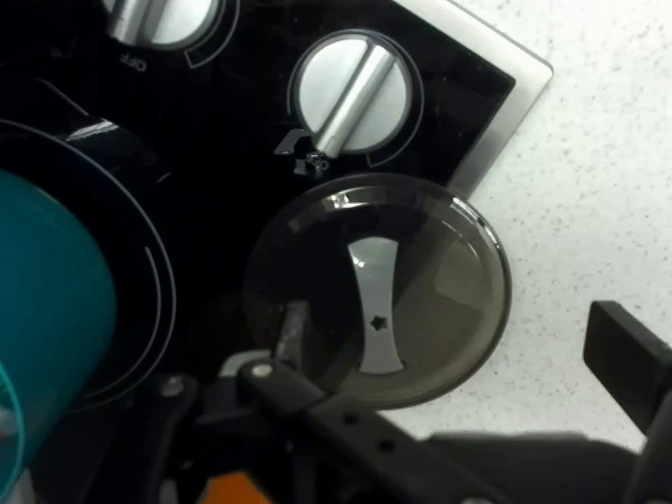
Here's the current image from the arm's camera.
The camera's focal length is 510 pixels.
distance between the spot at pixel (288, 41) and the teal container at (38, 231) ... 107 millimeters
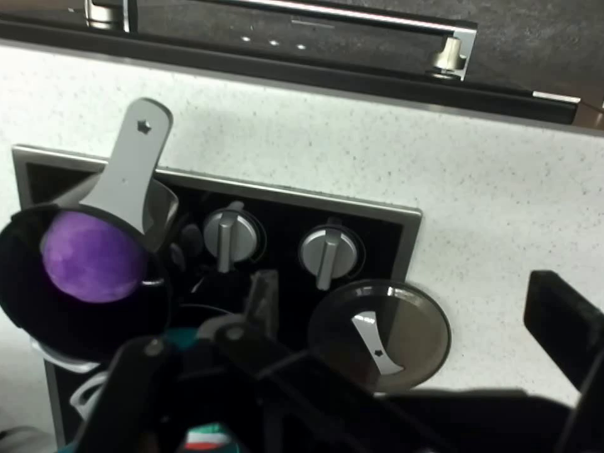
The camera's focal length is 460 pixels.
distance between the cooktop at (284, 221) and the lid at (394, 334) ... 123 millimeters
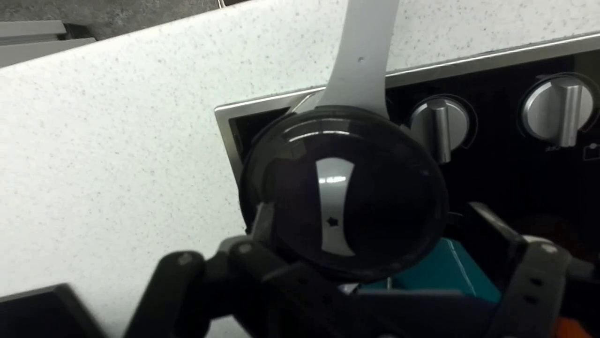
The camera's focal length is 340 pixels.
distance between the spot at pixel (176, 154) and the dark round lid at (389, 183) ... 199 millimeters
